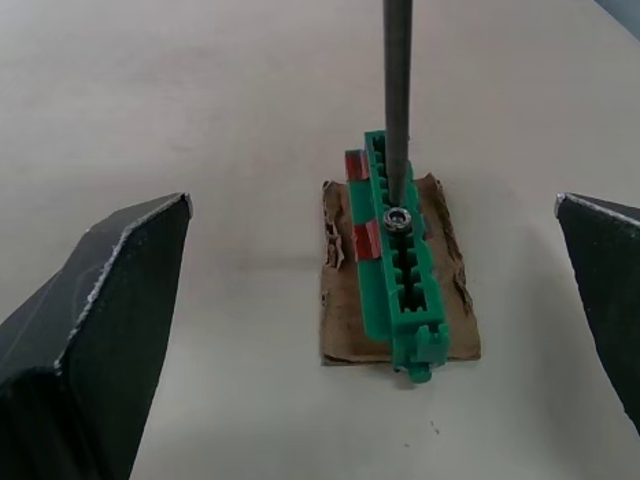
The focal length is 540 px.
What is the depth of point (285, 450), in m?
0.088
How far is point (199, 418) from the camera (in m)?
0.091
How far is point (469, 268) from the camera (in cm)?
10.9
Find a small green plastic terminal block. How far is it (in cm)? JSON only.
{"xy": [402, 299], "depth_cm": 9.3}
